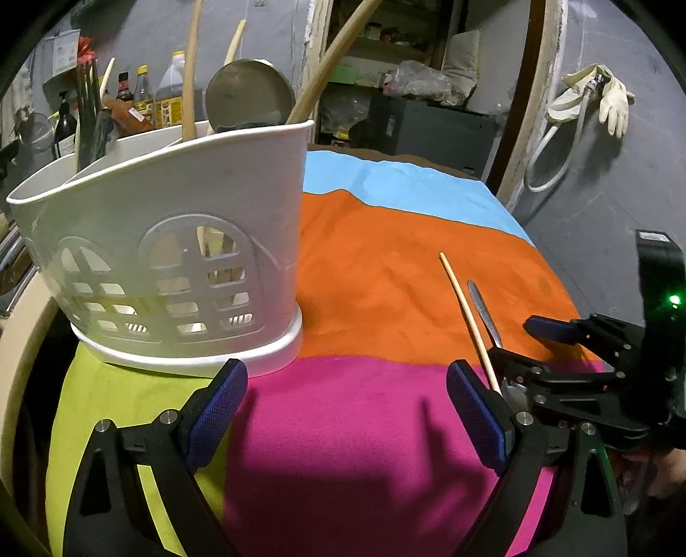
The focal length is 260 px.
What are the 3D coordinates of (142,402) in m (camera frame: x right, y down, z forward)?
(-0.118, 0.067, 0.110)

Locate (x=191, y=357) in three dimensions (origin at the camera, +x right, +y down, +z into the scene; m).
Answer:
(-0.082, 0.036, 0.120)

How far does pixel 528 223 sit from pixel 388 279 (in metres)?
0.922

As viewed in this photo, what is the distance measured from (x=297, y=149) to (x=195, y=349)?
4.15 inches

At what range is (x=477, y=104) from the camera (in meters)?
1.041

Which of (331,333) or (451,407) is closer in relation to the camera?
(451,407)

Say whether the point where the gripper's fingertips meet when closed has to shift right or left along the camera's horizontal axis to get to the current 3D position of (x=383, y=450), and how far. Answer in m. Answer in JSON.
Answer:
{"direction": "right", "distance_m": 0.021}

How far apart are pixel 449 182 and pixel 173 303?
0.425 metres

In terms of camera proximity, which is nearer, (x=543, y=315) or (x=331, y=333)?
(x=331, y=333)

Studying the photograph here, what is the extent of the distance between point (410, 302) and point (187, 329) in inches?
6.08

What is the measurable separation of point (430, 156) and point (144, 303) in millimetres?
1182

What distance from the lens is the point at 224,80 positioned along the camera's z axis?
71 millimetres

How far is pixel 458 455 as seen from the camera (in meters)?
0.118

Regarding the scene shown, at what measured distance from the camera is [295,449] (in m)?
0.114

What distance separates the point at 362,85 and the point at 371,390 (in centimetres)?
194.5

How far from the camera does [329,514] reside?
9.1 centimetres

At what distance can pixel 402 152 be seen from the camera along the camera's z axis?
0.980 metres

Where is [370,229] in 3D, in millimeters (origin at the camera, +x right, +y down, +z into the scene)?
(25, -58, 252)

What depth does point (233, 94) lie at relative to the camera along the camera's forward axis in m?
0.076

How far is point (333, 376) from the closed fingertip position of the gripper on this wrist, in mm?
24

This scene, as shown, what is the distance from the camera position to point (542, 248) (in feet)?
2.423

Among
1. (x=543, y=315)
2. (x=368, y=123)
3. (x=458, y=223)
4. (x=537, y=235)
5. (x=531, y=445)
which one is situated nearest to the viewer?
(x=531, y=445)

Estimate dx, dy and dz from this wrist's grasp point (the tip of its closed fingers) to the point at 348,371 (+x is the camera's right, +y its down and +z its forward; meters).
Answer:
(0.002, 0.014, 0.020)

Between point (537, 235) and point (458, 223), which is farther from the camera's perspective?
point (537, 235)

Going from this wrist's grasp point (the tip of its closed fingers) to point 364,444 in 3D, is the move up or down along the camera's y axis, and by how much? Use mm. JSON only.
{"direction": "down", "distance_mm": 47}

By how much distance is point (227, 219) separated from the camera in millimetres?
79

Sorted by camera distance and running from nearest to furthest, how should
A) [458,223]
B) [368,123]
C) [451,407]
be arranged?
[451,407] → [458,223] → [368,123]
